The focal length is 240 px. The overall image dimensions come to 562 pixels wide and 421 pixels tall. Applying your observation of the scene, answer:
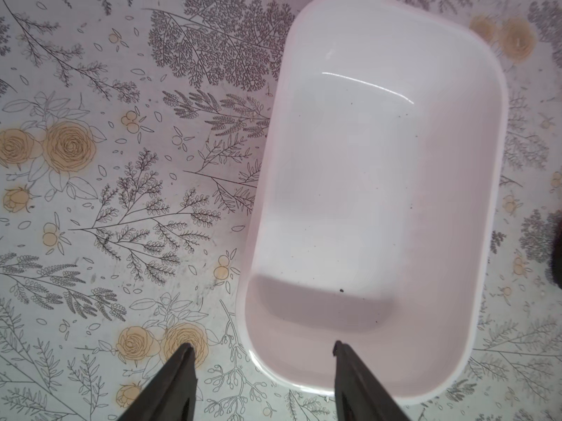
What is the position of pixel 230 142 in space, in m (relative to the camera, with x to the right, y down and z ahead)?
(-0.043, -0.053, 0.200)

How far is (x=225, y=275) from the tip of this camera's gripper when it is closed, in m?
0.11

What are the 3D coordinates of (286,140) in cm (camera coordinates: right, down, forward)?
(0.4, -5.6, 20.4)

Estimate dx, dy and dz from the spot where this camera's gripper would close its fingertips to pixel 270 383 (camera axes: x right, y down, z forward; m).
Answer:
(-0.005, 0.083, 0.101)

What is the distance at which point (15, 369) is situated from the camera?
16.8cm

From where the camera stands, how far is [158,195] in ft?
0.62

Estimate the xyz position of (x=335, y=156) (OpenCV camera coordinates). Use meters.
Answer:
(0.047, -0.043, 0.211)

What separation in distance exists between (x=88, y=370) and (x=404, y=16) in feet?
1.11

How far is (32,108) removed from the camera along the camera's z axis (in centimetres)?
17.9

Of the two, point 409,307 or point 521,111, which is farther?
point 521,111

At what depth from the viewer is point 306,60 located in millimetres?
197

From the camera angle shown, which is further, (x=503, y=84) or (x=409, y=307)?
(x=409, y=307)

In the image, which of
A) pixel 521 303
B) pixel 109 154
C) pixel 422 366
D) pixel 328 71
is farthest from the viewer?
pixel 521 303

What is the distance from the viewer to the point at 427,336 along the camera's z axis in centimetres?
17.6

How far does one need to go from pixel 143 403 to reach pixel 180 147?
0.17m

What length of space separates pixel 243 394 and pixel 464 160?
245 millimetres

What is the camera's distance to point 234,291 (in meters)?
0.19

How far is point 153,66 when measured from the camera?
0.19 m

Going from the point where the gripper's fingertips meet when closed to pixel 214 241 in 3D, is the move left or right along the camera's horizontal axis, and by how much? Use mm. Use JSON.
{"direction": "left", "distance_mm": 52}

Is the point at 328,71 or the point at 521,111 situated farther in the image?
the point at 521,111

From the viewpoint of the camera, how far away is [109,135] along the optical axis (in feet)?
0.61

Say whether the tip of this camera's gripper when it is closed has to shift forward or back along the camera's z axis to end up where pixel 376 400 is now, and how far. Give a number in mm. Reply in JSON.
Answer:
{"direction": "back", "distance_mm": 30}

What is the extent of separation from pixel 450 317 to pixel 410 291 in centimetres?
4.1

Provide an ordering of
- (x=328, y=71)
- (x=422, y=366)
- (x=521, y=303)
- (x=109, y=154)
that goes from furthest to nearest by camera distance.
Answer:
(x=521, y=303), (x=328, y=71), (x=109, y=154), (x=422, y=366)

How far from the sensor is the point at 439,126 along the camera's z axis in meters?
0.21

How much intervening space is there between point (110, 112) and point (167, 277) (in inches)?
5.23
